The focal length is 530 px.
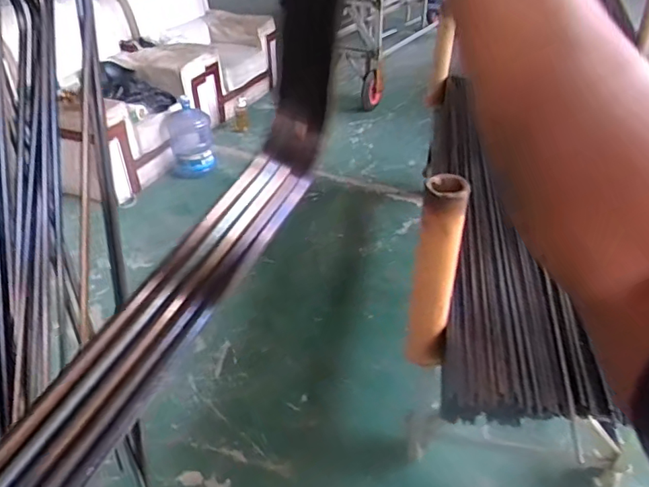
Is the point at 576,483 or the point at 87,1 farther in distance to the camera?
the point at 576,483

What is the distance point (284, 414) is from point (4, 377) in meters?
1.323

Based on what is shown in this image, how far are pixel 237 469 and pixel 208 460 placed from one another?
10.6 centimetres

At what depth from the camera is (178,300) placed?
0.341m

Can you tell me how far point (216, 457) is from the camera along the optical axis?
5.843 ft

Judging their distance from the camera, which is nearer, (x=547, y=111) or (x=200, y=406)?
(x=547, y=111)

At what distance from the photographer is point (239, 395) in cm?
205.6

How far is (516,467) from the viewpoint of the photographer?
1.555 m

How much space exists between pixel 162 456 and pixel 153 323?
1640 millimetres

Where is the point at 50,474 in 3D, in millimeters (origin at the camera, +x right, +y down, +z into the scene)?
(-139, 117, 270)

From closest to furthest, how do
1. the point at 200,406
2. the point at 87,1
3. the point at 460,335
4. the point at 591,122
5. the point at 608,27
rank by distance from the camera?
the point at 608,27 < the point at 591,122 < the point at 87,1 < the point at 460,335 < the point at 200,406

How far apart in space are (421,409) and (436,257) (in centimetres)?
80.3

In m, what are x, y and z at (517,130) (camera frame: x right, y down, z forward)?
(0.142, -0.083, 0.391)

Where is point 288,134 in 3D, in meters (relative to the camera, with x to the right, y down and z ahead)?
(-0.029, -0.088, 0.430)

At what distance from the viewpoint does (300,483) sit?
170.0 centimetres

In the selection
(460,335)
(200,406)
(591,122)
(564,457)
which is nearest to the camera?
(591,122)

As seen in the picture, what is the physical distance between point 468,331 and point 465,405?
20.7 cm

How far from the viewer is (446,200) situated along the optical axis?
1050 mm

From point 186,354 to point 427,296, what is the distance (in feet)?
3.876

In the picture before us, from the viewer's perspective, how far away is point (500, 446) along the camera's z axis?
1559 mm

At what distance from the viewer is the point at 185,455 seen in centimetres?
177.7

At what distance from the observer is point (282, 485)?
1708mm

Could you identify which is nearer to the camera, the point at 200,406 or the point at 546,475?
the point at 546,475
